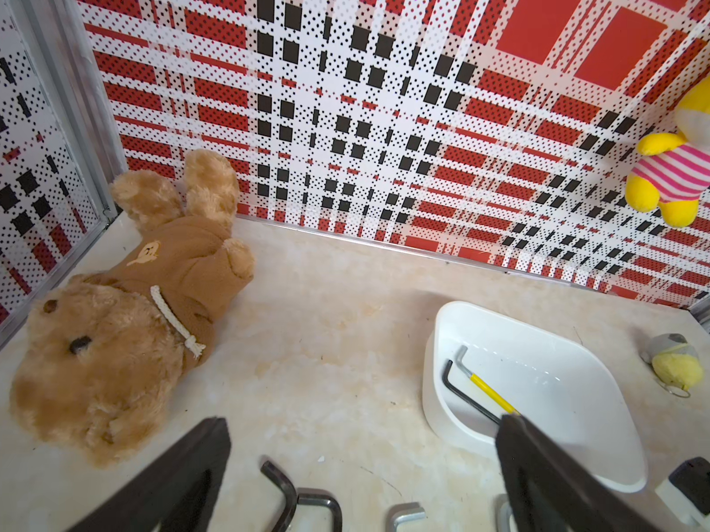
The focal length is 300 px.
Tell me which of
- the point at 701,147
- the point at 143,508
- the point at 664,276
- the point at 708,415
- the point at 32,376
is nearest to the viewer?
the point at 143,508

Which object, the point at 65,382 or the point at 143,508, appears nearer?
the point at 143,508

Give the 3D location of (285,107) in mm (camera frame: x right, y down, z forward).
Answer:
(-97, -209, 420)

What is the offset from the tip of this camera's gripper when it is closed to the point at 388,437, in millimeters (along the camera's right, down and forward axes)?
(35, 131, 240)

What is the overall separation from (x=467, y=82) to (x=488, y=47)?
0.135ft

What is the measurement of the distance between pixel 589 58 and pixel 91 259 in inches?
26.94

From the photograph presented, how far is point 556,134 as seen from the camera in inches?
17.40

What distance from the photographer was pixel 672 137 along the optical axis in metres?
0.37

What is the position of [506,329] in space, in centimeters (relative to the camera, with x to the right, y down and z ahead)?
(21.8, 8.5, 42.5)

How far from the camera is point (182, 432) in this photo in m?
0.29

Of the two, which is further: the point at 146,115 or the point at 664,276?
the point at 664,276

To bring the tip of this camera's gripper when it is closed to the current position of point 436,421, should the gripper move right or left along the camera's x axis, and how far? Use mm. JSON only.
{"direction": "right", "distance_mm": 90}

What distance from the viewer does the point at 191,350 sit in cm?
28.8

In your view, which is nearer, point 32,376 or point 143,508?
point 143,508

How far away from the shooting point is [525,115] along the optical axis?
42.4cm

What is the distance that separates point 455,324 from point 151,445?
374mm

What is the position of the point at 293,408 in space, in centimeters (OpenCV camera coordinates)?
(-6.7, 14.7, 33.2)

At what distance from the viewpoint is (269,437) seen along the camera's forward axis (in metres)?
0.31

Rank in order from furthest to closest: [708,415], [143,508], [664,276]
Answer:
[664,276]
[708,415]
[143,508]

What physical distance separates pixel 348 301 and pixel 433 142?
0.862 feet

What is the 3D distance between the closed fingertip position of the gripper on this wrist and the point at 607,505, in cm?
6.1

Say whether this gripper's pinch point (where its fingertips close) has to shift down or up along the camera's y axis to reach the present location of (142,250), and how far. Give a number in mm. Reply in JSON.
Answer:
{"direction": "up", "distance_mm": 65}

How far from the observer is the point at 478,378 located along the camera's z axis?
40.6cm

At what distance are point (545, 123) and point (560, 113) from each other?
0.02 metres

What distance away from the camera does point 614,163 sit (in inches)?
18.50

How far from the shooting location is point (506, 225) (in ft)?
1.88

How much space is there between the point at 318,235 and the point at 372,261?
0.341 ft
